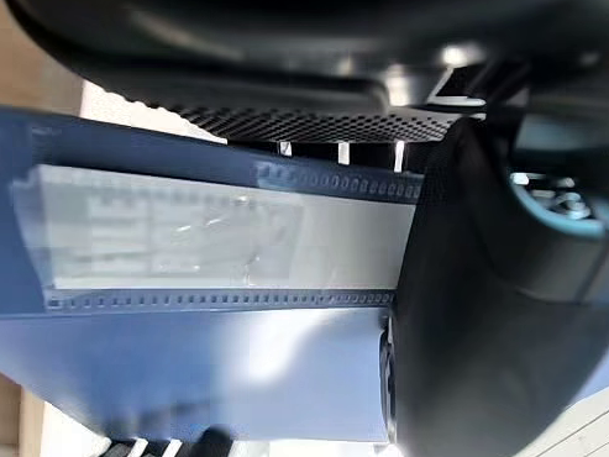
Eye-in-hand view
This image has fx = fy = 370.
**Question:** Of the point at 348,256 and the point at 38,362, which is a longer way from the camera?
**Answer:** My answer is the point at 38,362.

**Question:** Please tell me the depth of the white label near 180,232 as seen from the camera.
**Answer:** Estimated at 78 mm.

